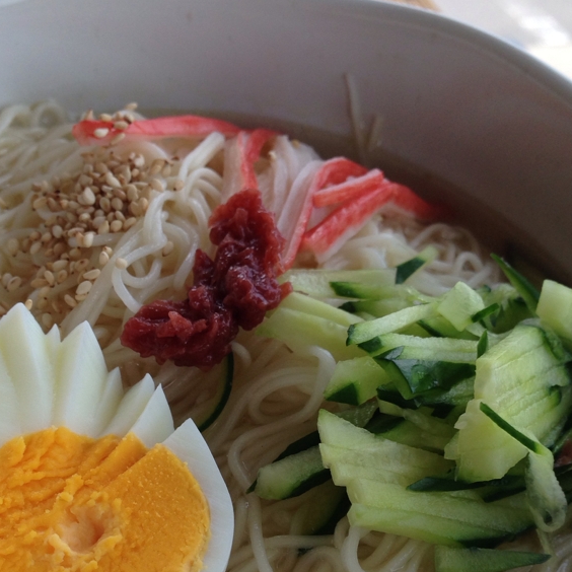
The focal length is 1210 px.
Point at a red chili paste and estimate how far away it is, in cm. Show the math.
Location: (216, 290)
Edges: (159, 361), (271, 215)
Span in pixels = sqrt((271 - 159)^2 + (361 - 215)^2) = 184 px
True span: about 3.0 cm
Depth = focal length * true span / span in pixels = 1210 * 3.0 / 184 = 19.7 cm
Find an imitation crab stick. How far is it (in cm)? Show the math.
Location: (151, 128)
Edges: (72, 132), (238, 128)
Span in pixels = sqrt((238 - 72)^2 + (132 - 128)^2) = 166 px
True span: about 3.1 cm
Depth = focal length * true span / span in pixels = 1210 * 3.1 / 166 = 22.6 cm
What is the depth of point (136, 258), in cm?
20.9
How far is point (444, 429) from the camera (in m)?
0.186
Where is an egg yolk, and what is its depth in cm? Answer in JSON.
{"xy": [76, 533], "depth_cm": 17.4}
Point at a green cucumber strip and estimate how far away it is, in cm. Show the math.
Location: (439, 507)
Edges: (348, 489), (532, 523)
Span in pixels = sqrt((532 - 348)^2 + (523 - 489)^2) = 187 px
True span: about 2.8 cm
Depth = focal length * true span / span in pixels = 1210 * 2.8 / 187 = 18.1 cm
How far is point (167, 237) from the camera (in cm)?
21.4
